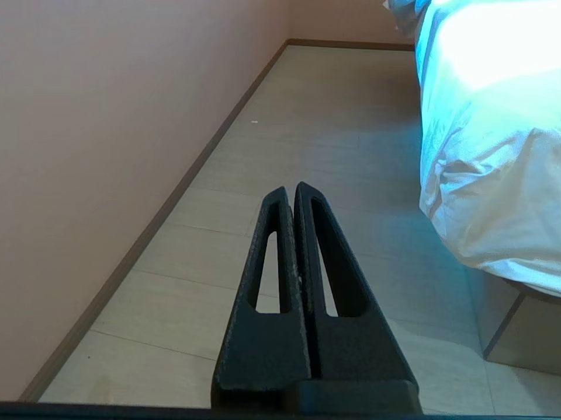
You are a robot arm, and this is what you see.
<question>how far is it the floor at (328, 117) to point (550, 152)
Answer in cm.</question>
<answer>Somewhere around 131 centimetres.</answer>
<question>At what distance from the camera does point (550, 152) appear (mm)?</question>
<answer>Maybe 504 millimetres.</answer>
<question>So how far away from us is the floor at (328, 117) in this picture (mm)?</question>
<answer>Around 1761 millimetres.</answer>
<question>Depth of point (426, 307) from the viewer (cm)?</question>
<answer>I'd say 94 centimetres.</answer>
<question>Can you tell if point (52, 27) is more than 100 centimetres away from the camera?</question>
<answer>No</answer>
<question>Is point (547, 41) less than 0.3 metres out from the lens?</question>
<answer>No</answer>
